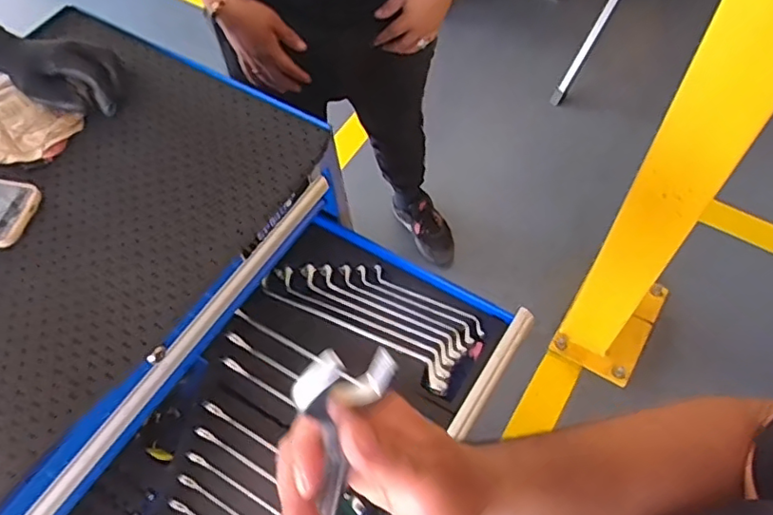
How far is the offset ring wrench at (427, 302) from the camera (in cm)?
81.3
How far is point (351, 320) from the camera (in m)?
0.78
